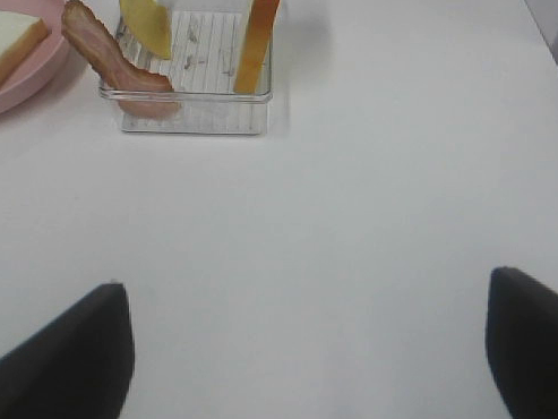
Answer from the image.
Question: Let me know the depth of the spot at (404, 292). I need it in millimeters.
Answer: I'd estimate 386 millimeters.

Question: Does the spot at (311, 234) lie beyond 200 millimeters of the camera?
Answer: yes

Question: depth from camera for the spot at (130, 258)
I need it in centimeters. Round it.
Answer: It's about 40 centimeters away.

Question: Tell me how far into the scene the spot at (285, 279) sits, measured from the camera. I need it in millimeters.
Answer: 389 millimeters from the camera.

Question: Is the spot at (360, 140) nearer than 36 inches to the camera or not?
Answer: yes

